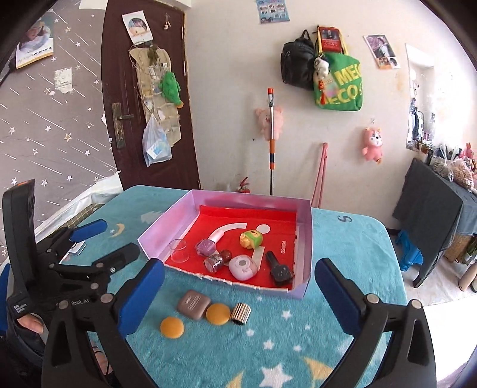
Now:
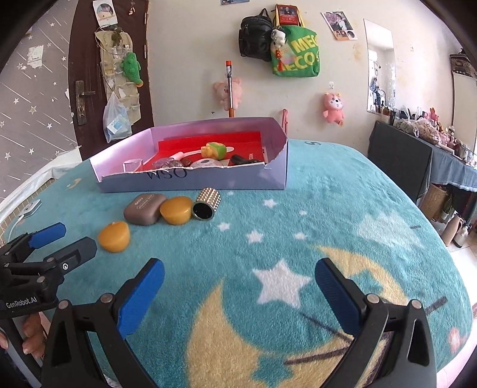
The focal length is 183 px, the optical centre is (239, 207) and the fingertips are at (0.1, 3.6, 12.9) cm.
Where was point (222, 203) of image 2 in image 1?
[252, 310]
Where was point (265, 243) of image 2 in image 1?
[273, 350]
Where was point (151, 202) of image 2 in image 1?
[198, 305]
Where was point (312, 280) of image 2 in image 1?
[292, 378]
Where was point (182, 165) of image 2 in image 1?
[222, 262]
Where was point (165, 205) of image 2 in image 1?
[209, 310]
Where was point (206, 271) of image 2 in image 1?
[234, 364]
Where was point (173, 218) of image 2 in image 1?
[216, 324]
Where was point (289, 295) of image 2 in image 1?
[277, 385]
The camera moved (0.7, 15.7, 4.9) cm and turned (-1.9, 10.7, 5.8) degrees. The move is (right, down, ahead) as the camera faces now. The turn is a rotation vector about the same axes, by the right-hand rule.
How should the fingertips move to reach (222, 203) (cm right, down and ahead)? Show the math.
Match in image 1: (252, 310)
Lens distortion: too large to triangulate
Estimated depth ≈ 21.4 cm
Right of the camera = (x - centre x) × depth / focal length = (222 - 239) × 21.4 / 183 = -2.0 cm
Down from the camera = (y - centre y) × depth / focal length = (203 - 207) × 21.4 / 183 = -0.5 cm
From the fingertips = (right, down, depth) - fingertips = (-2.0, -0.5, 21.4) - (0.1, 3.6, 12.9) = (-2.1, -4.1, 8.5) cm
Would closing now pinch that exact spot? no
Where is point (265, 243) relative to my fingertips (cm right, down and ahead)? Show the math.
Match in image 1: (273, 350)
Lens distortion: too large to triangulate
Estimated depth ≈ 15.8 cm
Right of the camera = (x - centre x) × depth / focal length = (265 - 239) × 15.8 / 183 = 2.2 cm
Down from the camera = (y - centre y) × depth / focal length = (243 - 207) × 15.8 / 183 = 3.1 cm
From the fingertips = (right, down, depth) - fingertips = (2.2, 3.1, 15.8) - (0.1, 3.6, 12.9) = (2.1, -0.5, 2.9) cm
Would closing now pinch that exact spot? no
